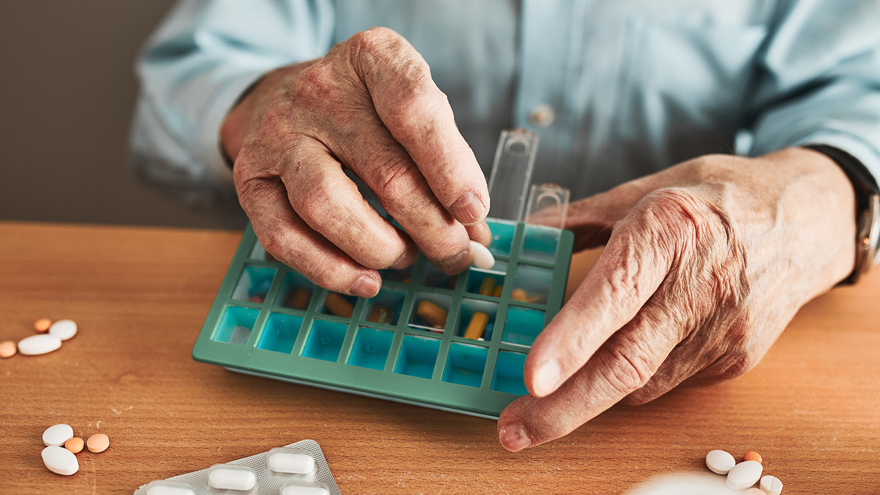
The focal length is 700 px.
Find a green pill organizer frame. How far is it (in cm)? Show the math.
Position in the image: (404, 334)
Edge pixels: (198, 337), (560, 308)
Apparent size = sqrt((560 - 198)**2 + (337 - 308)**2) = 363 px
Actual size ~ 14.8 cm
Distance from the camera = focal length * actual size / apparent size = 700 * 14.8 / 363 = 28.5 cm
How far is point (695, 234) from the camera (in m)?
0.265
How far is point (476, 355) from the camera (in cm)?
27.8
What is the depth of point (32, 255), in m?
0.383
